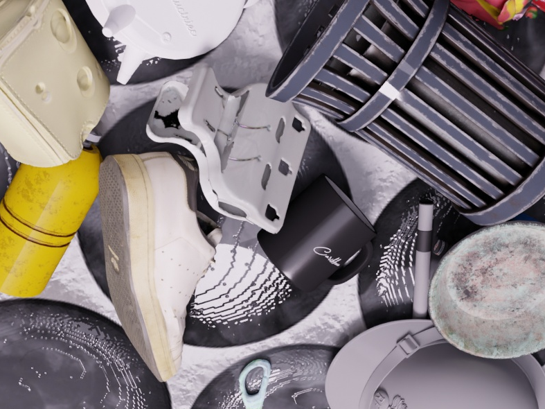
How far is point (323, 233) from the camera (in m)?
0.583
